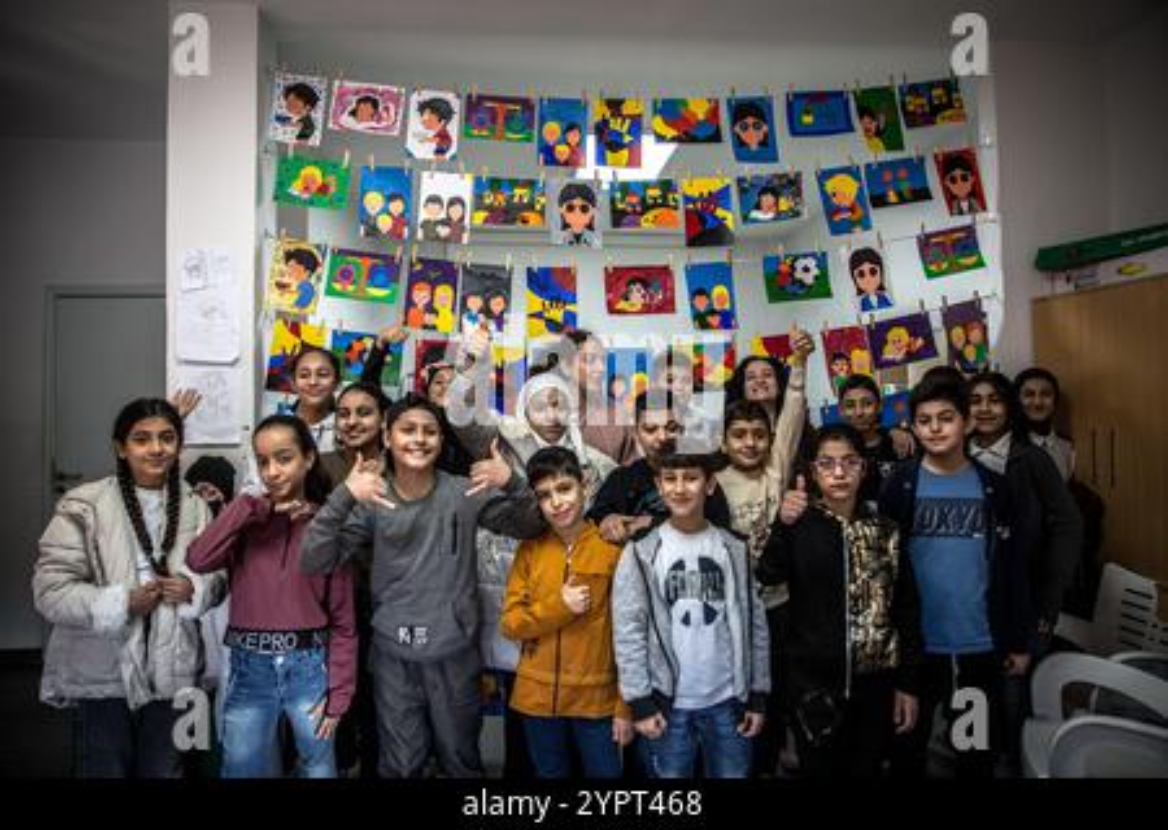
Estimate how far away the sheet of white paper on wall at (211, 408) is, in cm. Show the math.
Opposite edges: (205, 366), (205, 445)
Actual size ≈ 29.1 cm
Size in the image = 445 - 366 = 79 px
Focal length ≈ 790 px
Distance from the camera = focal length · actual size / size in the image = 790 · 29.1 / 79 = 291.0 cm
